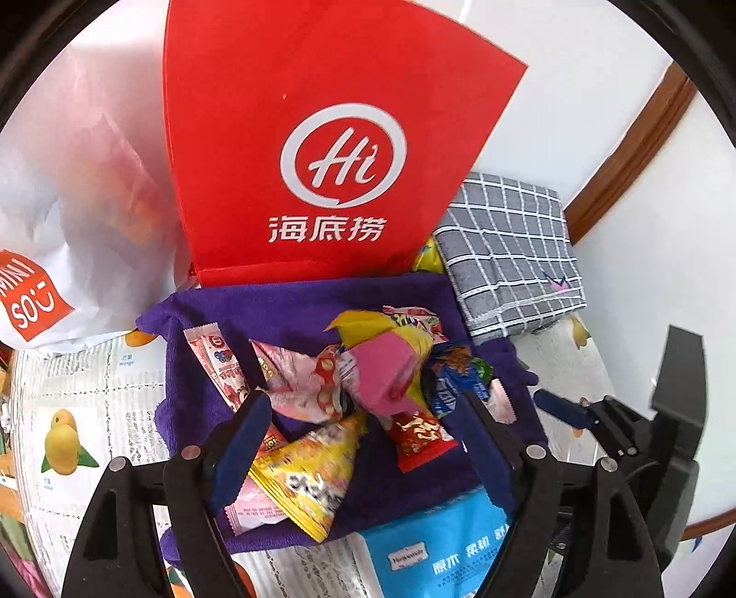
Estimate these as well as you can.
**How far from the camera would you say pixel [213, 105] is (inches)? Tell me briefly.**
Measured from the camera, pixel [213, 105] is 3.9 in away.

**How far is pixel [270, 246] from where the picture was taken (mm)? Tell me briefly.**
Pixel [270, 246] has a depth from the camera of 215 mm.

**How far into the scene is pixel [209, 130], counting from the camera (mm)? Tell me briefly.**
Measured from the camera, pixel [209, 130] is 113 mm away.

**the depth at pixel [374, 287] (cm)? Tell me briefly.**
The estimated depth of pixel [374, 287] from the camera is 27.5 cm.

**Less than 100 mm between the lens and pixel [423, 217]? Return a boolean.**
false

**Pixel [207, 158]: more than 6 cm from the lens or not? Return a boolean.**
true

